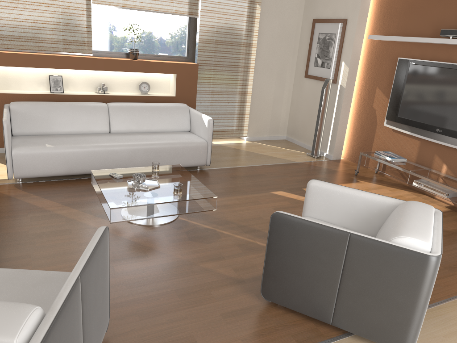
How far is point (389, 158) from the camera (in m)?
5.024
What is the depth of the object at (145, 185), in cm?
351.1
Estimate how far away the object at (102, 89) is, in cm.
536.7
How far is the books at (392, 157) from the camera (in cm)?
502.9
